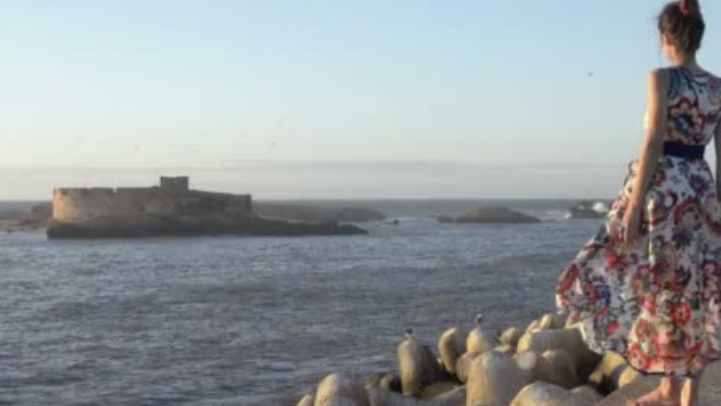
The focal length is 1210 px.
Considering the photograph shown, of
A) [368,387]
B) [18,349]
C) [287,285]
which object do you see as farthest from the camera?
[287,285]

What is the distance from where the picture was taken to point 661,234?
4231 mm

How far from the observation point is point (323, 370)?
13092mm

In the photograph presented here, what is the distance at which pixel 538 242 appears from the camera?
48.6 metres

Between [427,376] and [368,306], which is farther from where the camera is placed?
[368,306]

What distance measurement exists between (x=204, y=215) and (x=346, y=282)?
36.5 meters

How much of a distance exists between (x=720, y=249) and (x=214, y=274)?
2708 centimetres

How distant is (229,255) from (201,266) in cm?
669

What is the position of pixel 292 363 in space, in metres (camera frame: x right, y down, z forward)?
(-0.78, 1.83, 13.72)

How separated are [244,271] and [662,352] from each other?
2786cm

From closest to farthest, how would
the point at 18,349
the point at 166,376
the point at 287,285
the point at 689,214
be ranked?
the point at 689,214 → the point at 166,376 → the point at 18,349 → the point at 287,285

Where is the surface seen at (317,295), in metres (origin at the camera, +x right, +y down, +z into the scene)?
(-0.83, 1.77, 23.19)

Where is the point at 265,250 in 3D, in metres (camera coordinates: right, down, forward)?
(-3.57, 1.79, 45.17)

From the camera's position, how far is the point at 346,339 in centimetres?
1582

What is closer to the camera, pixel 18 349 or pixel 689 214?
pixel 689 214

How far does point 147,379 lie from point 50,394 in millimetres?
1111

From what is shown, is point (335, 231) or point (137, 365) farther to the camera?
point (335, 231)

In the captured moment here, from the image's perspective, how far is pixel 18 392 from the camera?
1207 centimetres

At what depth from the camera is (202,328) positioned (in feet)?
57.9

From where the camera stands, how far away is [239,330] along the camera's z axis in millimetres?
17278

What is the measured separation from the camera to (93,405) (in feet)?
36.6

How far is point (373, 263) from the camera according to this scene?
116 feet

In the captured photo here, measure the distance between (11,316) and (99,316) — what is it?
4.94 feet
